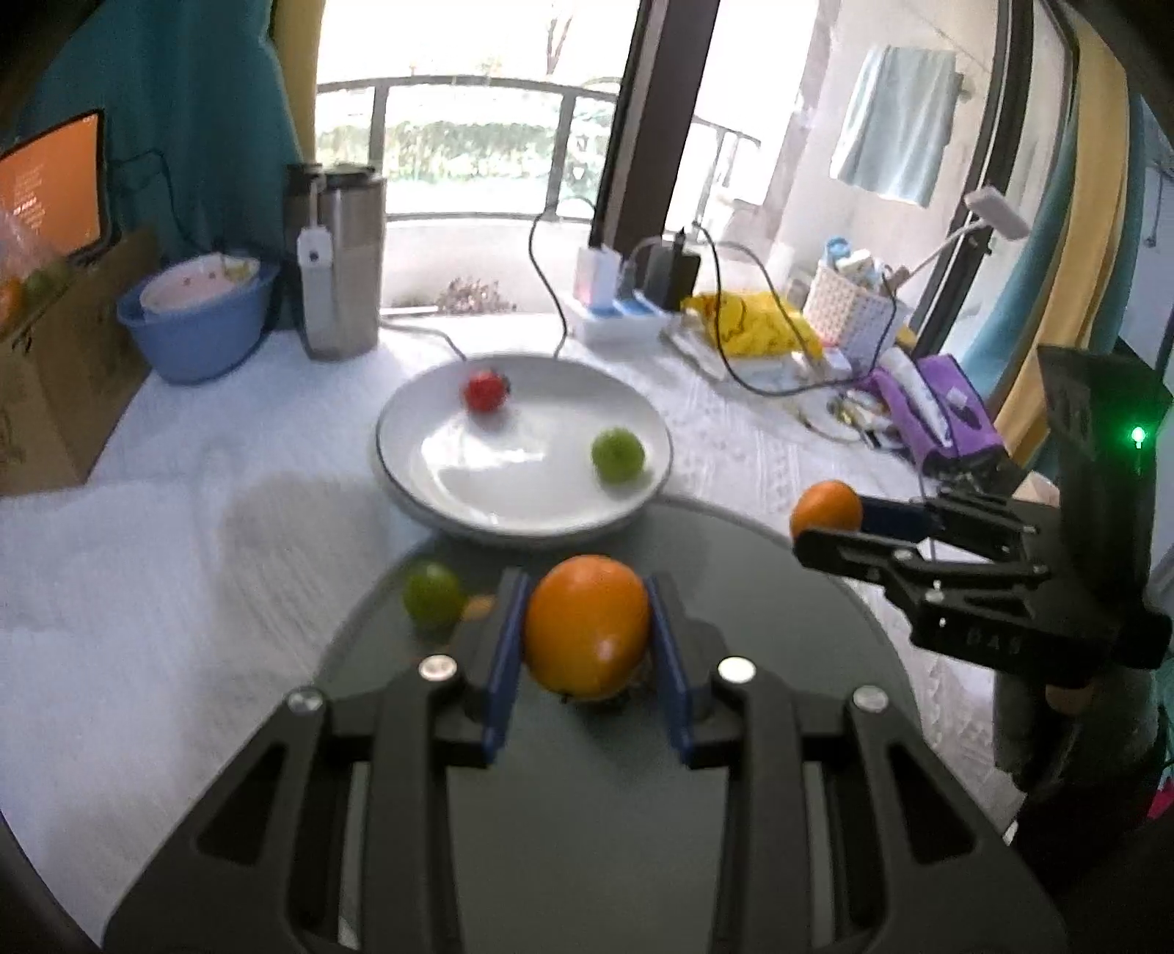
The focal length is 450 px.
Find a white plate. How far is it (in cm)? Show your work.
Position in the image: (511, 475)
Edge pixels: (376, 445), (671, 454)
Size in pixels = √((671 − 376)² + (454 − 445)²) = 295 px
Actual size ≈ 17.1 cm
Distance from the camera = focal length × actual size ÷ size in pixels = 450 × 17.1 ÷ 295 = 26.1 cm
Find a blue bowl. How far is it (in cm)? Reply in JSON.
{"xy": [221, 326], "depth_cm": 25.0}
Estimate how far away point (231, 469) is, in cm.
22.9
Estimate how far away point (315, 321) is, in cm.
28.8
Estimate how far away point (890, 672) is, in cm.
20.1
